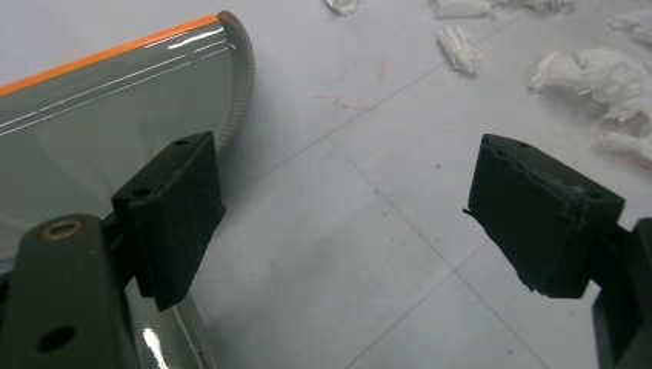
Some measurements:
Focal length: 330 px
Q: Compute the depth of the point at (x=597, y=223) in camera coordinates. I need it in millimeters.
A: That's 68 millimeters.
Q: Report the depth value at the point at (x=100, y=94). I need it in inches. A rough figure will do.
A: That's 8 inches.
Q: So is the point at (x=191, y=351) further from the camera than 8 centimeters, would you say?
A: yes
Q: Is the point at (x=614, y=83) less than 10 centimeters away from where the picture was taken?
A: no
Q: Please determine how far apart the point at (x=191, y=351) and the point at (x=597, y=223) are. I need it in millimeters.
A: The distance is about 135 millimeters.
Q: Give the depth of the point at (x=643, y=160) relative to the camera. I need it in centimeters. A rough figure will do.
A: I'd say 17 centimeters.
